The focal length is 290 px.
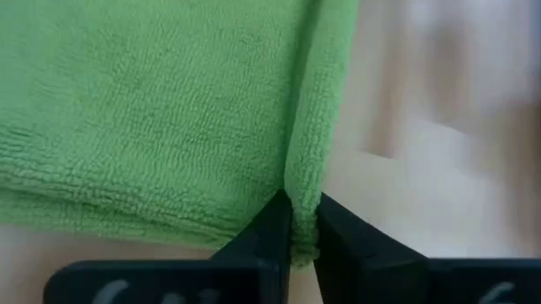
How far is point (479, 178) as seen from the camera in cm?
14.4

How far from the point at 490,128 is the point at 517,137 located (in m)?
0.019

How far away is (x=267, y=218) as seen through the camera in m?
0.080

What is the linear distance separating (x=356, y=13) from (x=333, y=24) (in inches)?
0.55

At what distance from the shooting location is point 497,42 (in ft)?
0.527

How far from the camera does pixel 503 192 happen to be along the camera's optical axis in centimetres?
14.7

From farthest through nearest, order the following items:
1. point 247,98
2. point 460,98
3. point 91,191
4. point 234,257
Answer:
point 460,98, point 247,98, point 91,191, point 234,257

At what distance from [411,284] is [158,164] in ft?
0.300

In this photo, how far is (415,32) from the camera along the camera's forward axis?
5.78 inches

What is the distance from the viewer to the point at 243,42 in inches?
4.98

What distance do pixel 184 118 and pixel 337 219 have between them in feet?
0.229

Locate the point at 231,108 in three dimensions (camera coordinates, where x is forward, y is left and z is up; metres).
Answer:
(0.119, 0.016, 0.018)

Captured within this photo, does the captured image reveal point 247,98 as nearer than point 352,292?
No

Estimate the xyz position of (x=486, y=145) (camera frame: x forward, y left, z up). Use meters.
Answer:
(0.149, -0.113, 0.003)

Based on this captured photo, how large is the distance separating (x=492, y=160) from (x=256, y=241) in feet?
0.478

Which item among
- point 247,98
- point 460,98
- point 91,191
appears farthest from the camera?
point 460,98

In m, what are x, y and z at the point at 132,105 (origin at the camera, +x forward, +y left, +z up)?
(0.109, 0.053, 0.018)

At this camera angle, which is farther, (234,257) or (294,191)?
(294,191)

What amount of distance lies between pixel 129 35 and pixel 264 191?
8.4 centimetres

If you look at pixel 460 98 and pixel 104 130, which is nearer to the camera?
pixel 104 130

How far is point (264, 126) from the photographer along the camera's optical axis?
120 millimetres

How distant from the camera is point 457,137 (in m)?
0.144

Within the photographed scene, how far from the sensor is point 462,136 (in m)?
0.145
